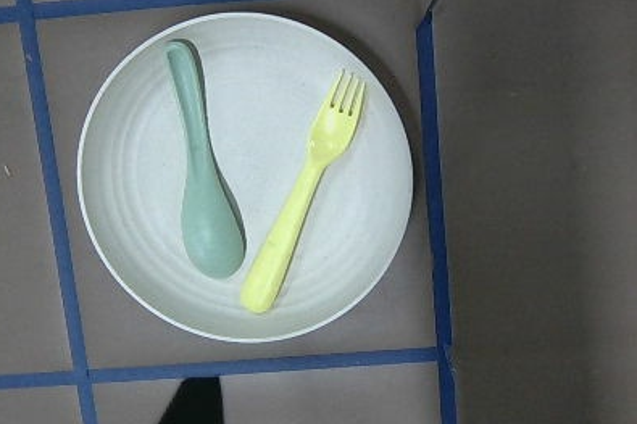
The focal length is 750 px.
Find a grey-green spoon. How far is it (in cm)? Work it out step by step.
Pixel: (213, 232)
Opposite edges: (174, 40), (221, 277)
Size in the image = √((221 - 174)² + (277 - 40)²) = 242 px
Actual size ≈ 15.2 cm
Depth = focal length × actual size / size in the image = 750 × 15.2 / 242 = 47.1 cm
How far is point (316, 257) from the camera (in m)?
0.48
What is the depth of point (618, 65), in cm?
45.8
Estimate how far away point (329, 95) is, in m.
0.46
